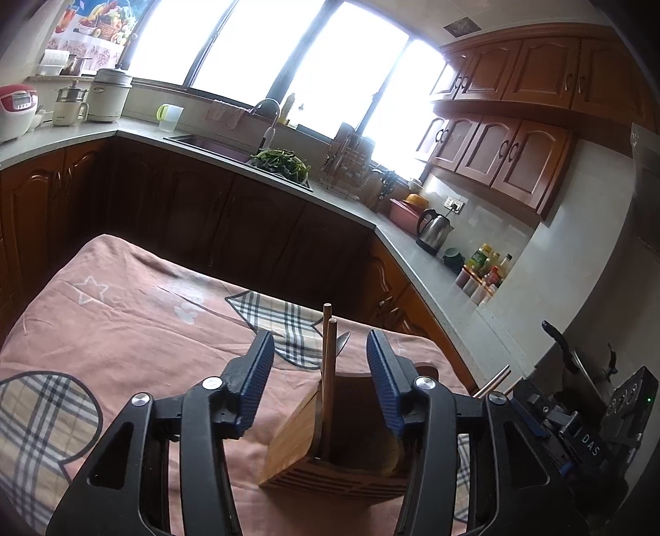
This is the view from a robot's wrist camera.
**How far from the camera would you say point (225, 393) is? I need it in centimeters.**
About 7.4 centimeters.

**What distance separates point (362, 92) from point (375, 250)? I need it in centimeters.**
About 126.5 centimeters.

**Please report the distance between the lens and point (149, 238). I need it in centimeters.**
About 111.9 centimeters.

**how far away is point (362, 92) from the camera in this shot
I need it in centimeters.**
About 151.5 centimeters.

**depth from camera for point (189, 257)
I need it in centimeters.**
About 121.3 centimeters.

